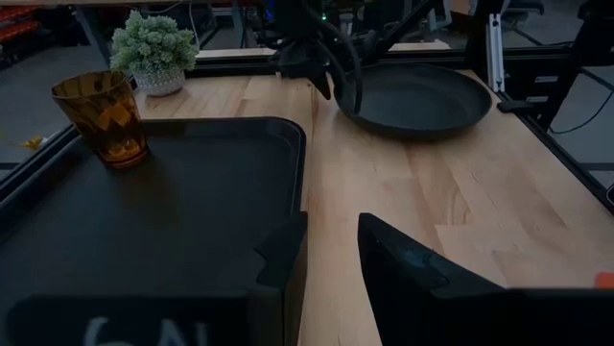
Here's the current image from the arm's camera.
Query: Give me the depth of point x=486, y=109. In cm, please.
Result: 47.6 centimetres
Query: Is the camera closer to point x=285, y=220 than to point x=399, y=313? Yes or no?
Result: No
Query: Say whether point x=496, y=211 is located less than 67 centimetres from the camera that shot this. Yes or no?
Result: Yes
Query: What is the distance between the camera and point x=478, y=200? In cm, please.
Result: 36.9 centimetres
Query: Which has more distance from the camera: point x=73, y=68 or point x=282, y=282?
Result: Point x=73, y=68
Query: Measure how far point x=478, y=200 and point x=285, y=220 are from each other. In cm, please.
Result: 23.0 centimetres
